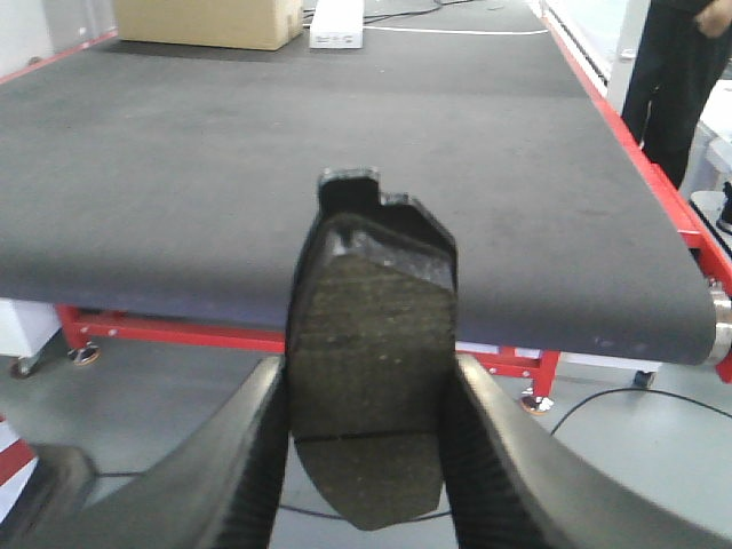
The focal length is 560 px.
Q: I want to know how far the surface at (572, 279) is from the camera.
A: 62 cm
B: 34 cm
C: 112 cm
D: 203 cm
A: A
Q: Tell me the distance from the viewpoint to the surface at (366, 39).
A: 46 cm
B: 69 cm
C: 104 cm
D: 157 cm
A: D
Q: Estimate the distance that separates the surface at (366, 39) and the surface at (329, 39).
A: 7 cm
B: 14 cm
A: B
Q: What is the distance between the camera and the surface at (72, 437)?
A: 262 cm
B: 148 cm
A: B
Q: how far apart the surface at (72, 437) and the surface at (572, 279)
A: 196 cm
B: 97 cm
C: 138 cm
D: 68 cm
A: C
Q: Please report the distance between the lens and the surface at (329, 39).
A: 237 cm
B: 147 cm
A: B
Q: How far back from the lens is the surface at (57, 383)?
A: 693 cm
B: 163 cm
C: 337 cm
A: B
